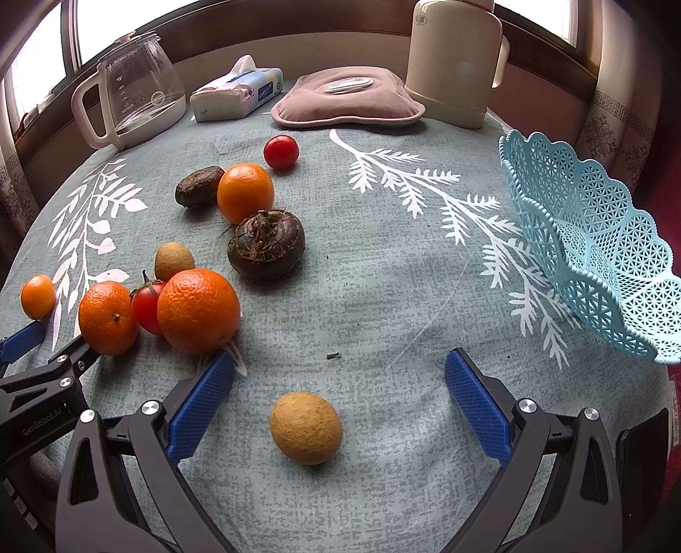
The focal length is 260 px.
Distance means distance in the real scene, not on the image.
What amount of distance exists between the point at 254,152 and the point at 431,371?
22.8cm

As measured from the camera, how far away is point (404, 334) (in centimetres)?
11.7

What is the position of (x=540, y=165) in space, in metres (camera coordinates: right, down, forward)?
(0.181, -0.101, 0.164)

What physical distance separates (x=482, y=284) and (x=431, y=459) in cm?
9.6

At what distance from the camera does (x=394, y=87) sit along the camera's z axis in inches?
9.26

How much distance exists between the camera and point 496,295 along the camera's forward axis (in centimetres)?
12.8

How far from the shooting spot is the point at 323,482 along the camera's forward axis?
7.9 centimetres

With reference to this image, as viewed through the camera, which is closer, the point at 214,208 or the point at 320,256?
the point at 320,256

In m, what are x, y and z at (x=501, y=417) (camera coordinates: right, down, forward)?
(0.051, 0.043, 0.061)

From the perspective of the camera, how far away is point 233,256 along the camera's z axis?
129 millimetres

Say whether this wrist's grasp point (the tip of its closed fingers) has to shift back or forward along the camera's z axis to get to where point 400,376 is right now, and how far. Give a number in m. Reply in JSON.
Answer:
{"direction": "back", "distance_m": 0.023}

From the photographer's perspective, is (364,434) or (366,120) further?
(366,120)

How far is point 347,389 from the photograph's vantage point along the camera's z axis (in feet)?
0.341

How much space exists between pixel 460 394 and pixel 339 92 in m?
0.308

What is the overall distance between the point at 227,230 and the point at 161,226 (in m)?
0.065

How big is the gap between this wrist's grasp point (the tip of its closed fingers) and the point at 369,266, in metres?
0.047

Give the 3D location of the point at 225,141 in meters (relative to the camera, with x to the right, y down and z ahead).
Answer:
(-0.117, -0.145, 0.228)

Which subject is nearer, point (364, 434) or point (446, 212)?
point (364, 434)

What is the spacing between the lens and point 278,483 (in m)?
0.078

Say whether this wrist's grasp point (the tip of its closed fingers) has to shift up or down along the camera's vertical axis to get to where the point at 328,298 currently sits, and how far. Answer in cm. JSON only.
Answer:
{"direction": "up", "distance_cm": 2.7}

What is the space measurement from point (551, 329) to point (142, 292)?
0.223 m

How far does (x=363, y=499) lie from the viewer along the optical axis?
74mm

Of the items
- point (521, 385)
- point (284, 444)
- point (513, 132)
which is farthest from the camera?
point (513, 132)

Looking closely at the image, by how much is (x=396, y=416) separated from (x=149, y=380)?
0.121 m

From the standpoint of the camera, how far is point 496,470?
0.248 feet

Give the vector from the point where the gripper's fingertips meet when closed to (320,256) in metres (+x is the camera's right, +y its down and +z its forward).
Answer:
(-0.010, -0.049, 0.015)

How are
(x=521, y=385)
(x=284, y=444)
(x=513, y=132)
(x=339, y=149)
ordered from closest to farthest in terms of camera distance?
(x=284, y=444), (x=521, y=385), (x=513, y=132), (x=339, y=149)
